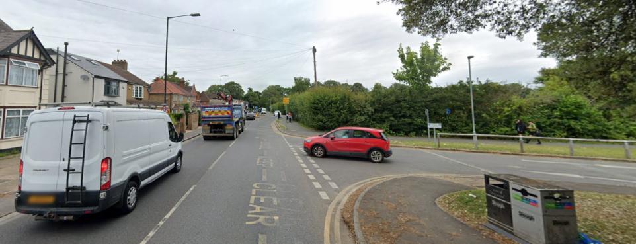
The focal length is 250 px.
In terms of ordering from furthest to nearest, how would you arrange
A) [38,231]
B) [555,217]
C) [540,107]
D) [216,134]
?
[540,107], [216,134], [38,231], [555,217]

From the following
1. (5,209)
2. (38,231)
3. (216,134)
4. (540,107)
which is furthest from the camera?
(540,107)

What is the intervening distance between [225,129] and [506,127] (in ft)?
75.4

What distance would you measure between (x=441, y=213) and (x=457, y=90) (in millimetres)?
21443

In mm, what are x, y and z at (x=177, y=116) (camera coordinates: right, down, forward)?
(-12551, -532, 21969)

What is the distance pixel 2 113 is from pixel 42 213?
13365mm

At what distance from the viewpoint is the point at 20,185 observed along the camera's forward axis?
3.96 metres

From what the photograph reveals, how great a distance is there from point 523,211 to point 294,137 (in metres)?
17.5

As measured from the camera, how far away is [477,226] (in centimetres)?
415

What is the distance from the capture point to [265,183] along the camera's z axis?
6.72 meters

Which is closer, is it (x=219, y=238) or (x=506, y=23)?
(x=219, y=238)

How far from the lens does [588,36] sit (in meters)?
4.40

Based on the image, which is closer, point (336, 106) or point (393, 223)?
point (393, 223)

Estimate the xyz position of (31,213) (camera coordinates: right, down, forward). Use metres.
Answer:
(-4.44, 1.42, 3.81)

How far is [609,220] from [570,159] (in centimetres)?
1109

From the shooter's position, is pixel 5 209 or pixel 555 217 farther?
pixel 5 209

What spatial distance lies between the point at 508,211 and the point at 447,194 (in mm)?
2232

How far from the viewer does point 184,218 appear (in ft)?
14.6

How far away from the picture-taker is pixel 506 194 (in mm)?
3865

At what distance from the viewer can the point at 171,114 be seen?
21391mm

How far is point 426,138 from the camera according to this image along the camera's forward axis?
71.1ft

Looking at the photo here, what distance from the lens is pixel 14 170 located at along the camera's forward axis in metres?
8.37

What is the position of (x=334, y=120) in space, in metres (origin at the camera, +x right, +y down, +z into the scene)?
(1.66, -0.20, 24.23)
